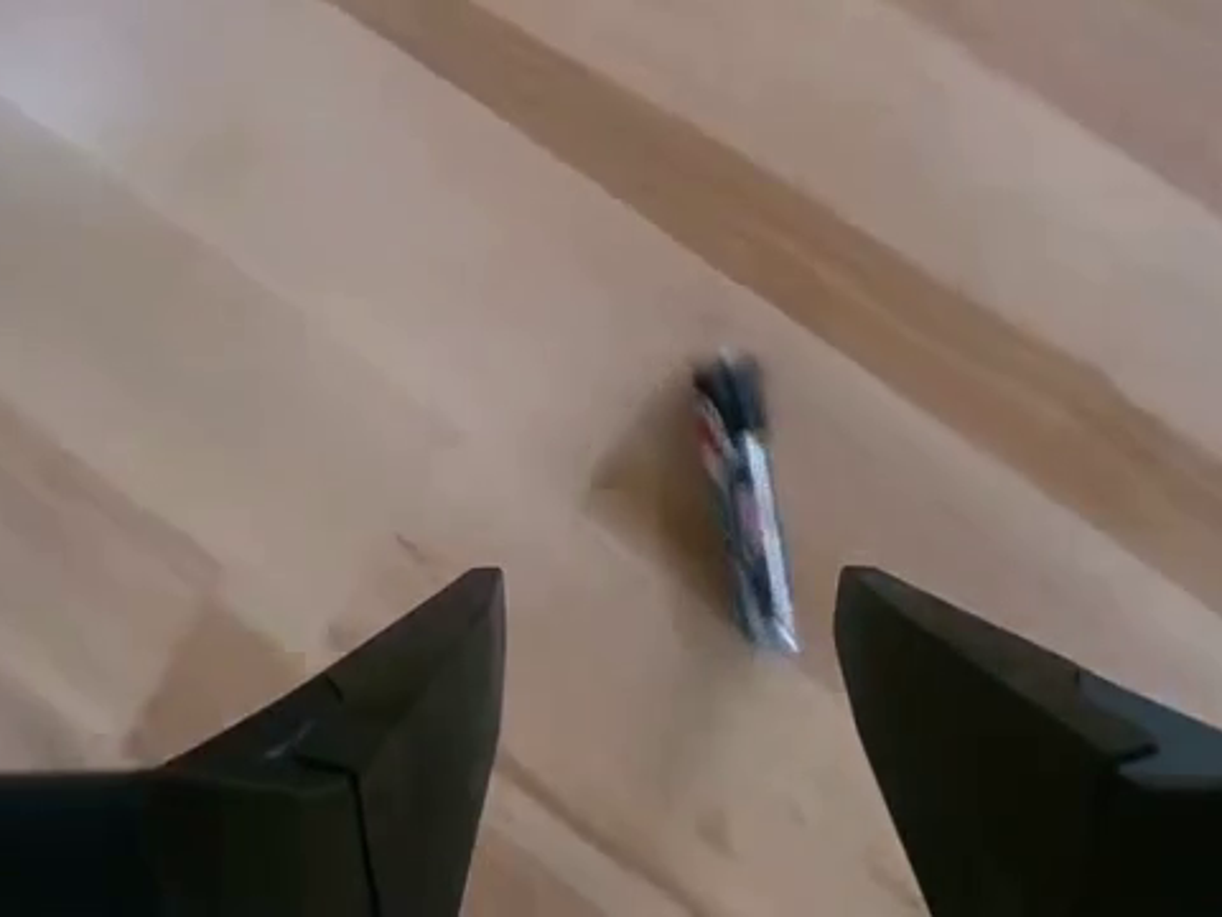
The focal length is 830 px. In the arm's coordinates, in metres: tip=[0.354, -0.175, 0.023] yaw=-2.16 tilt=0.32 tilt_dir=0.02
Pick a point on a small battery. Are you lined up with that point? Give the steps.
Small battery: pixel (744, 520)
Going straight down, the gripper lands at: (704, 553)
Offset right in the image ≈ 0.006 m
Offset up in the image ≈ 0.007 m
Image right, in the arm's axes = (cos(yaw), sin(yaw)) = (cos(-2.16), sin(-2.16)) = (-0.556, -0.831)
Image up, in the arm's axes = (-sin(yaw), cos(yaw)) = (0.831, -0.556)
Move = offset right × image right + offset up × image up = 0.006 × (-0.556, -0.831) + 0.007 × (0.831, -0.556) = (0.002, -0.009) m
New position = tip + move = (0.354, -0.175) + (0.002, -0.009) = (0.356, -0.184) m
Distance to move = √(0.002² + (-0.009)²) = 0.009 m
Lined up (within 0.02 m)? 0.009 < 0.02, so yes
